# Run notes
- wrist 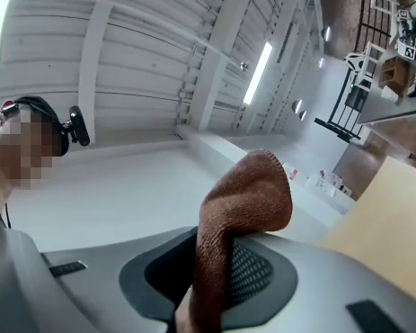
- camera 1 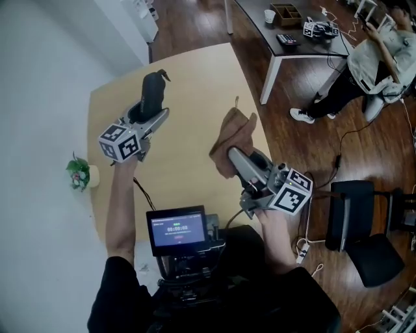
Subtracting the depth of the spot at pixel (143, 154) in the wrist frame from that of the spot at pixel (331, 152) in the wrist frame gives 6.8 ft.
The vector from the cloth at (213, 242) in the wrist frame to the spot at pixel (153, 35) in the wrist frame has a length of 6.1 ft.
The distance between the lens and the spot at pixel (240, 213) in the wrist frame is 0.3 ft.
